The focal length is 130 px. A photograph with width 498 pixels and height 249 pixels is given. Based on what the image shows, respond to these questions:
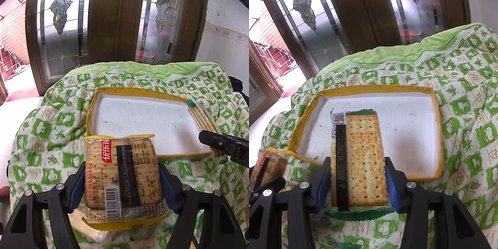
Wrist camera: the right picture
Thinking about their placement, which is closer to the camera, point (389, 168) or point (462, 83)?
point (389, 168)

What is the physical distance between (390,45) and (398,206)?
41.36 inches

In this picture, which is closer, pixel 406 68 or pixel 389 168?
pixel 389 168

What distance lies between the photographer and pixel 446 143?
0.716 ft

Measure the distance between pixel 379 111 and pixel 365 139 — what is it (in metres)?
0.182

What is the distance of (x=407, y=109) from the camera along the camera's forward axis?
0.896 ft

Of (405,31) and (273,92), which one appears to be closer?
(405,31)

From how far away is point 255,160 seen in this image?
89.4cm

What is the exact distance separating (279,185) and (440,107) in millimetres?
326

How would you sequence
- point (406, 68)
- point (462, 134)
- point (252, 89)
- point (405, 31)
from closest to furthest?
point (462, 134) → point (406, 68) → point (405, 31) → point (252, 89)

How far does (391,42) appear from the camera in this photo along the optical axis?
0.849 m

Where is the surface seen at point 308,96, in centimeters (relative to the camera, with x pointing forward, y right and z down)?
(33.7, -18.7, -8.3)

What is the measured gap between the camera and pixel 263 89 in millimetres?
1343

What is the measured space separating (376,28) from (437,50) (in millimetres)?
650

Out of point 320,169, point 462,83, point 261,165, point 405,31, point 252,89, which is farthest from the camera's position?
point 252,89

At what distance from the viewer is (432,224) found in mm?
131

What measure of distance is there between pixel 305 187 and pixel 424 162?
0.643 feet

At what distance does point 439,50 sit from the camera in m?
0.340

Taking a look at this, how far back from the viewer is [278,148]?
29.7 cm

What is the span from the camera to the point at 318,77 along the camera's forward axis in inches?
15.61

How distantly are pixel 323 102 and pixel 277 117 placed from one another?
150mm

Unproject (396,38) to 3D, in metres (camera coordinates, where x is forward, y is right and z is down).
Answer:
(0.817, 0.192, -0.648)

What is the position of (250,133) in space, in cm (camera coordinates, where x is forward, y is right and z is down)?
(125.1, -178.3, 13.2)
